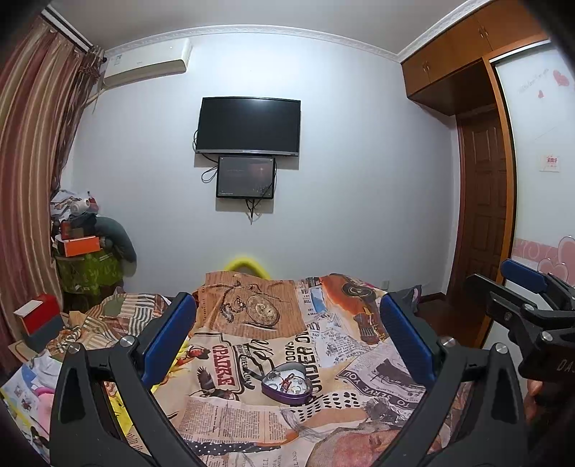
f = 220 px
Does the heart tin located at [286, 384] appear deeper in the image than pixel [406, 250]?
no

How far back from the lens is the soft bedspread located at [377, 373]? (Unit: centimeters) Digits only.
38.3

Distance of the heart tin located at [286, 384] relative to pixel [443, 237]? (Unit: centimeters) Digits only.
222.4

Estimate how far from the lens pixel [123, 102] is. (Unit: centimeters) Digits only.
125.5

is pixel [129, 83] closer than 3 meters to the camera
yes

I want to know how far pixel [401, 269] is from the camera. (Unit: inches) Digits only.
72.4

